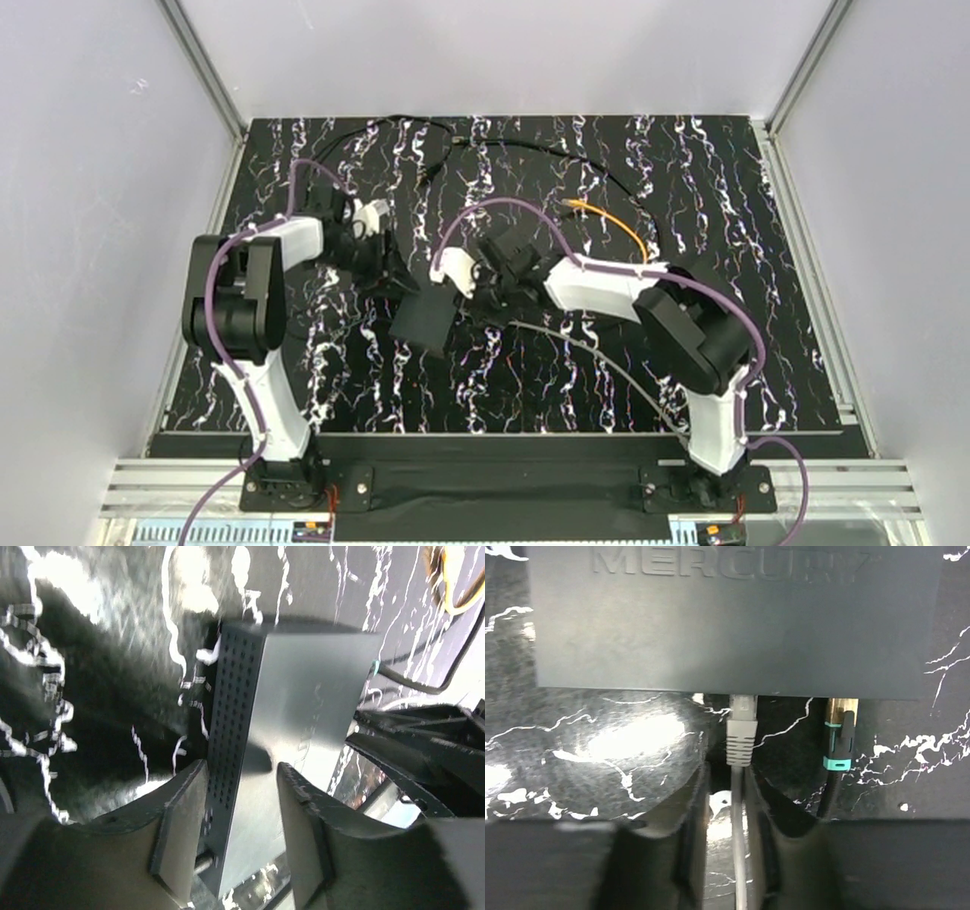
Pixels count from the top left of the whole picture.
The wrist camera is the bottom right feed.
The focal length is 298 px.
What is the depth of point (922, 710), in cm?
15.0
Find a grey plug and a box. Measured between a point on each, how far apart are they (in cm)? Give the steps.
Grey plug: at (741, 732), depth ≈ 13.4 cm
Box: at (735, 615), depth ≈ 11.5 cm
Difference across the image ≈ 4.6 cm
Depth difference = 13.4 - 11.5 = 1.9 cm
Distance = sqrt(difference across the image^2 + depth difference^2) = sqrt(4.6^2 + 1.9^2) = 5.0 cm
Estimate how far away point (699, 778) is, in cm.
12.0
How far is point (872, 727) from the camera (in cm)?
15.1
